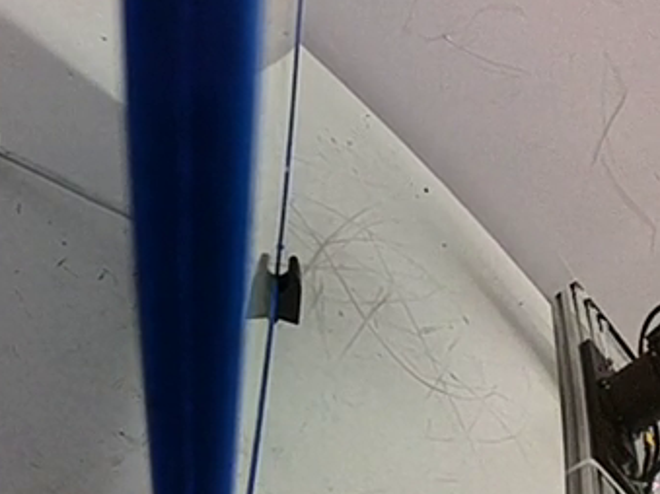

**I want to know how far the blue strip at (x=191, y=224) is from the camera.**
Looks like 1.5 inches.

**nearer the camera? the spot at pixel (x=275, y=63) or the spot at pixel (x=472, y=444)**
The spot at pixel (x=472, y=444).

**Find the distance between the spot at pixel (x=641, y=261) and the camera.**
Estimated at 28.1 inches.

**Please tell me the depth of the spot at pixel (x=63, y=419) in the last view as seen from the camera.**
Maybe 8.1 inches.

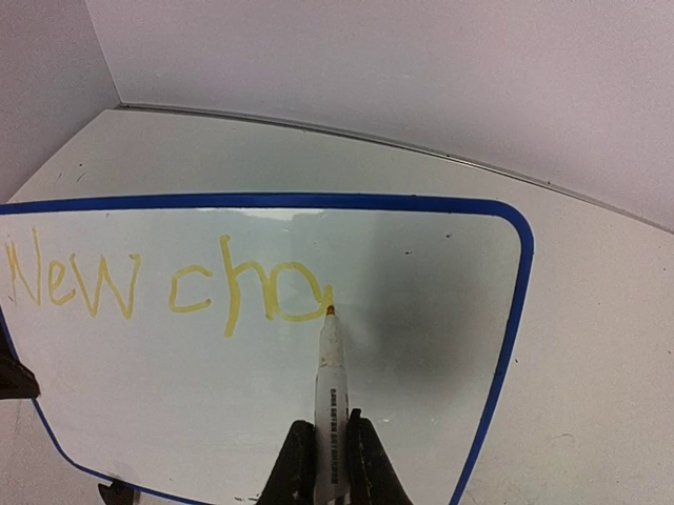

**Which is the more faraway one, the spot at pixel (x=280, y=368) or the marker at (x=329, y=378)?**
The spot at pixel (x=280, y=368) is further.

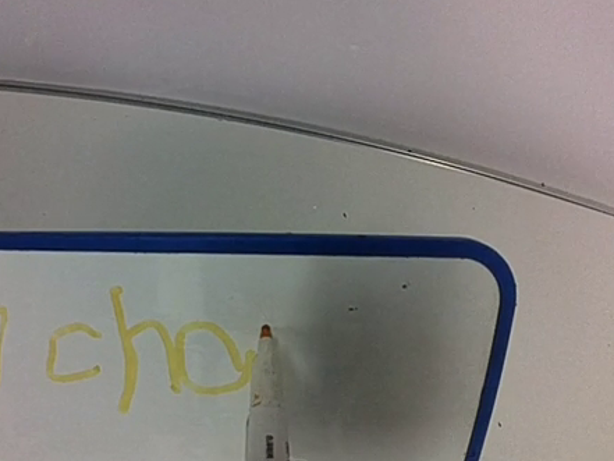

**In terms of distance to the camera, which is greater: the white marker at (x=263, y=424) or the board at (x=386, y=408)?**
Farther: the board

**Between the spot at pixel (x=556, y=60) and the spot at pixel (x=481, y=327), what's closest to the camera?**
The spot at pixel (x=481, y=327) is the nearer one.

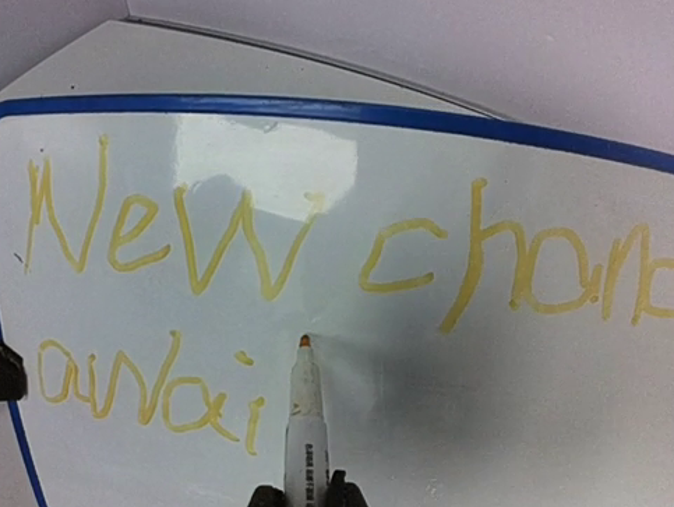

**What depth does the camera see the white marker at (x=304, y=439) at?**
Looks like 4.1 inches.

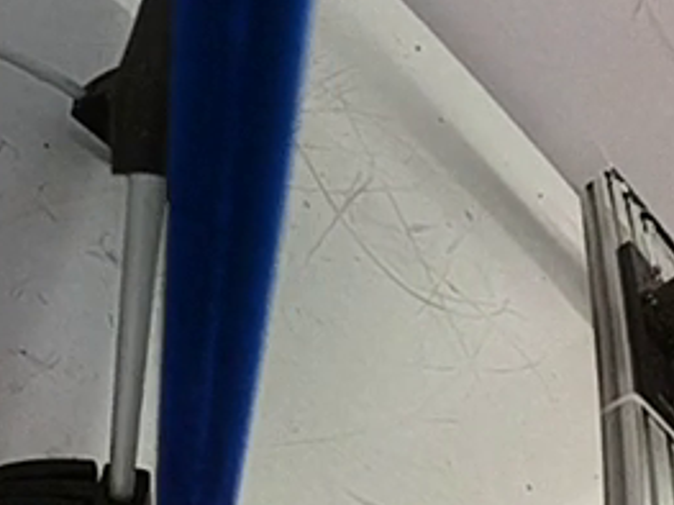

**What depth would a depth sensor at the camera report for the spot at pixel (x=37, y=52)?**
Roughly 11.6 inches.

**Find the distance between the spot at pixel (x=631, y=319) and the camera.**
I'd estimate 23.3 inches.

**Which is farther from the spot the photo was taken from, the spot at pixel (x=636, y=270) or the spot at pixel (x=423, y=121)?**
The spot at pixel (x=636, y=270).

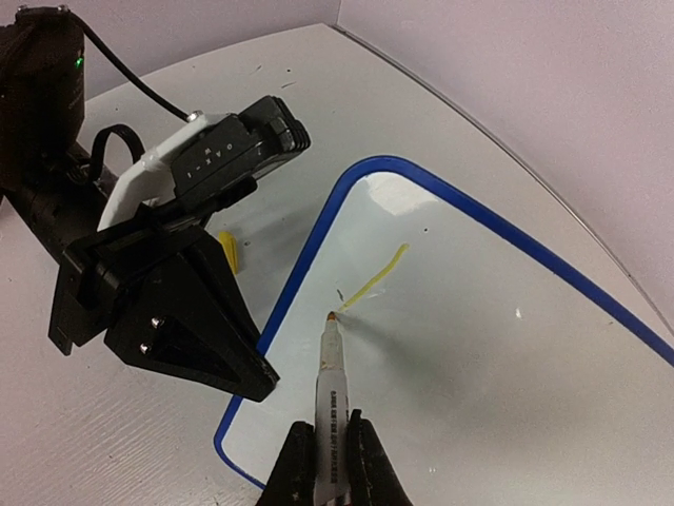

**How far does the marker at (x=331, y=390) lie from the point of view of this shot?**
Depth: 4.0 inches.

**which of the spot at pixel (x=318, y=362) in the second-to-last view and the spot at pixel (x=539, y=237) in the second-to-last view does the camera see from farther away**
I'd go with the spot at pixel (x=539, y=237) in the second-to-last view.

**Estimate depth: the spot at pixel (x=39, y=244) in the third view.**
5.2 inches from the camera.

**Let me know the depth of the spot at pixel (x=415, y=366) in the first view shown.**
It's 16.1 inches away.

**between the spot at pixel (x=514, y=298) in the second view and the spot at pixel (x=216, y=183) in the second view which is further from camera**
It would be the spot at pixel (x=216, y=183) in the second view.

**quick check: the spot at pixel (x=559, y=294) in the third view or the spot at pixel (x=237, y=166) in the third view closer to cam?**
I'd say the spot at pixel (x=559, y=294) in the third view.

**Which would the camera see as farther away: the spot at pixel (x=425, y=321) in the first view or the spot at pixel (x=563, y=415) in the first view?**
It would be the spot at pixel (x=563, y=415) in the first view.

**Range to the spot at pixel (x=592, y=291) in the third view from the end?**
That's 5.2 inches.

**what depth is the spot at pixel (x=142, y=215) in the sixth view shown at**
5.9 inches, roughly.

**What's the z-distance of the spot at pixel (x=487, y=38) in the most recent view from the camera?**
16.6 inches, roughly.

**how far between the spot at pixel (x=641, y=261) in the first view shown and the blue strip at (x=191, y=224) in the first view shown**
I'd say 30.3 inches.

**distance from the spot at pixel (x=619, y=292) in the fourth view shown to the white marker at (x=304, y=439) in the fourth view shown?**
approx 4.0 inches

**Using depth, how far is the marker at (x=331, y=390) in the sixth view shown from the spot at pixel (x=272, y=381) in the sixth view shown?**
2.7 inches or so.

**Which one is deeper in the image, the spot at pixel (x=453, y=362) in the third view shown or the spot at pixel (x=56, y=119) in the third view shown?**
That's the spot at pixel (x=56, y=119) in the third view shown.

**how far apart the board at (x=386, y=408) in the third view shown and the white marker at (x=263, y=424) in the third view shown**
The distance is about 2.7 inches.

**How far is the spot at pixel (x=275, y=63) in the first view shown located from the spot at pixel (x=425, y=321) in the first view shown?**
About 11.0 inches, straight-line.

